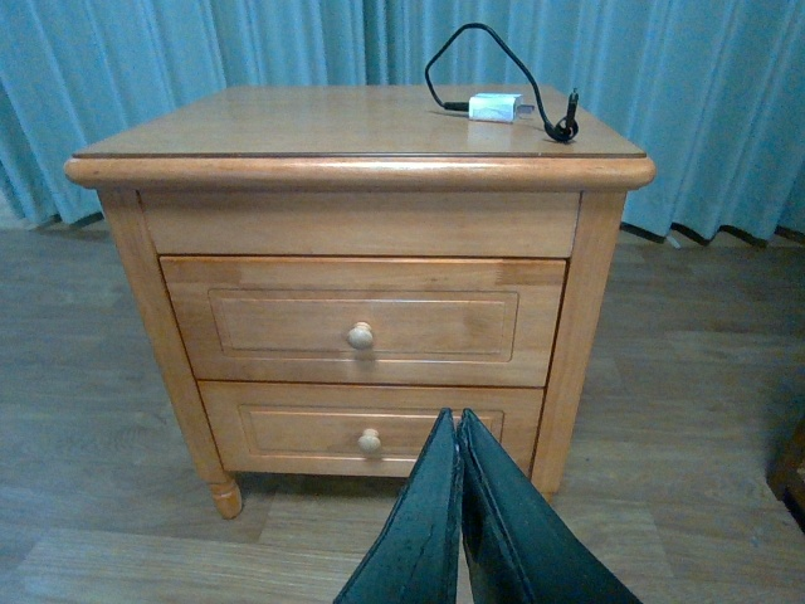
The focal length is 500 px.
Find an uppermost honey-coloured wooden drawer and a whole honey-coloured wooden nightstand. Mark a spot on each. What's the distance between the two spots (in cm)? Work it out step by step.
Uppermost honey-coloured wooden drawer: at (466, 225), depth ≈ 43.4 cm
Whole honey-coloured wooden nightstand: at (356, 261), depth ≈ 45.4 cm
Difference in the image plane ≈ 10.1 cm
Depth difference = 45.4 − 43.4 = 2.0 cm
Total distance = √(difference in the image plane² + depth difference²) = √(10.1² + 2.0²) = 10.3 cm
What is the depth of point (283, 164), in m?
0.404
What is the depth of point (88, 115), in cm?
135.6
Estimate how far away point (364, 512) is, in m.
0.686
